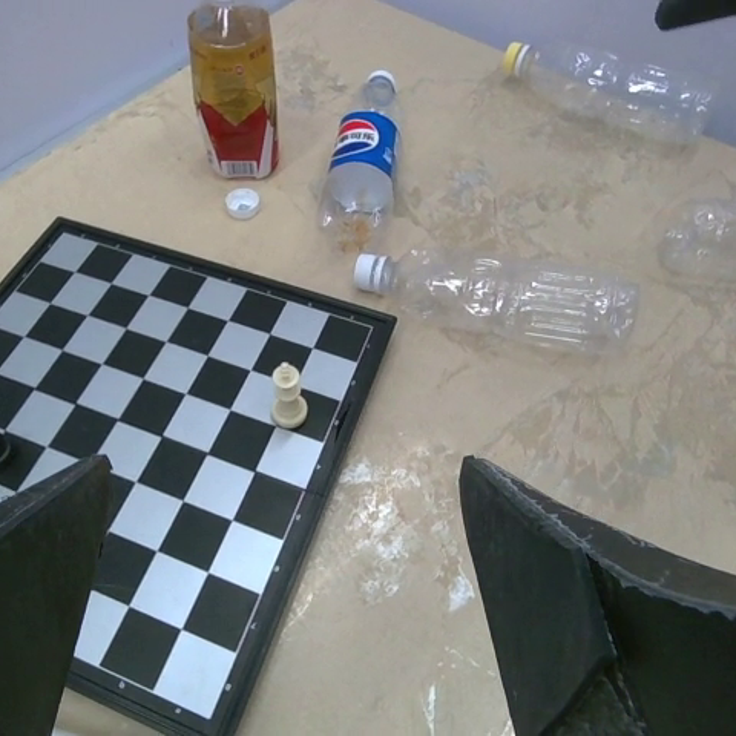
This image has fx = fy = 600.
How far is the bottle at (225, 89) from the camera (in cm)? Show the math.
Actual size ≈ 7.0 cm
Edge pixels: (193, 92), (275, 87)
Apparent size = √((275 - 193)² + (92 - 87)²) = 82 px
Depth = focal length × actual size / apparent size = 600 × 7.0 / 82 = 51.2 cm
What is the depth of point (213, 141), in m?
0.549
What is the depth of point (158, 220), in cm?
55.5
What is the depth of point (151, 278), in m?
0.492
